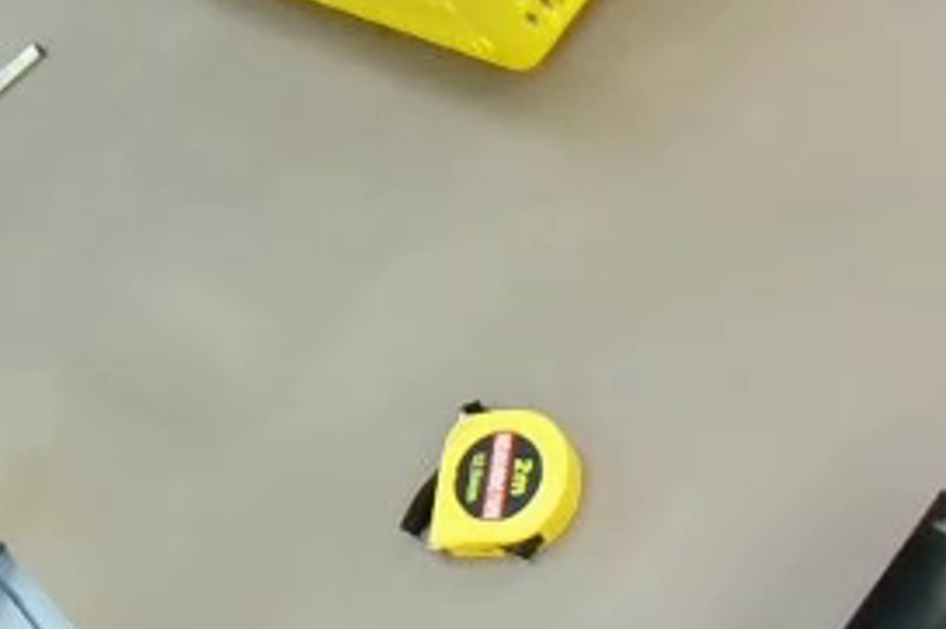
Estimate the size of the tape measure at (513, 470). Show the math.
Real size ~ 6.3 cm
Endpoints: (469, 554), (542, 416)
Size in pixels = sqrt((542 - 469)**2 + (554 - 416)**2) = 156 px
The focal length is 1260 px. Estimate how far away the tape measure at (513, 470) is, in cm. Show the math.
Distance = focal length * real size / size in pixels = 1260 * 6.3 / 156 = 50.9 cm
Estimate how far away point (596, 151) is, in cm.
57.8
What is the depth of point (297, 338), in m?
0.623
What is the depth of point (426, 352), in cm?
57.8
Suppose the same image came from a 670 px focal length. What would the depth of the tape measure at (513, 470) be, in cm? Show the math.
Distance = focal length * real size / size in pixels = 670 * 6.3 / 156 = 27.1 cm
